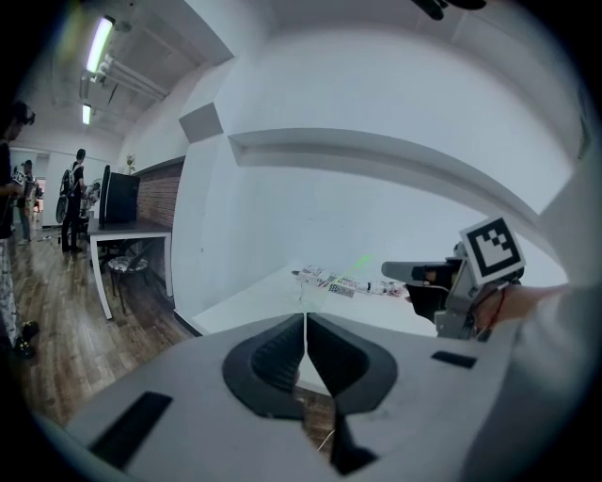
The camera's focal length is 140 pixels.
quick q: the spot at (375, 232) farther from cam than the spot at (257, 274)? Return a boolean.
False

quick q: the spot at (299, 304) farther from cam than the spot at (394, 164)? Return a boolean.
False

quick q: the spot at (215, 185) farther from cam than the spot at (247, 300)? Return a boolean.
True

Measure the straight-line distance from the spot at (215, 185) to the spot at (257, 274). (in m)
0.62 meters.

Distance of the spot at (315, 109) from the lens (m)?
0.57 meters.

